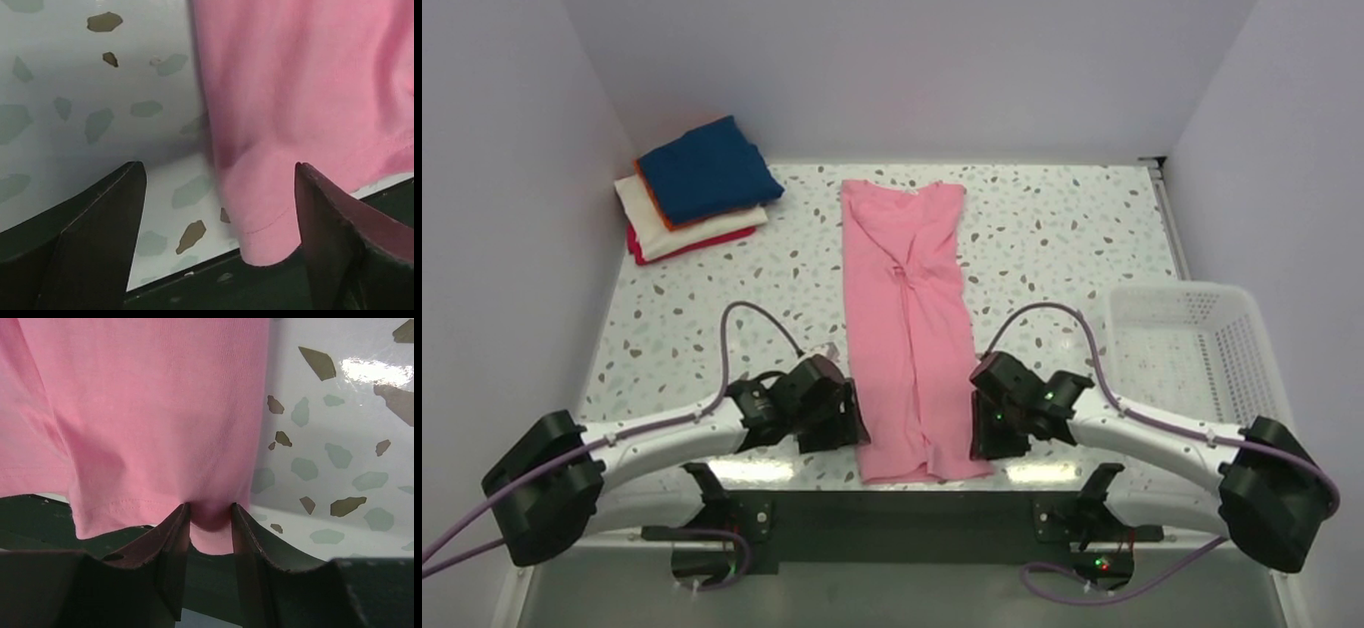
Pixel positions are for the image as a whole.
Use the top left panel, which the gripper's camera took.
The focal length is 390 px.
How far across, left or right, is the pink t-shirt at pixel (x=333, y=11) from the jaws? Right 4.6 centimeters
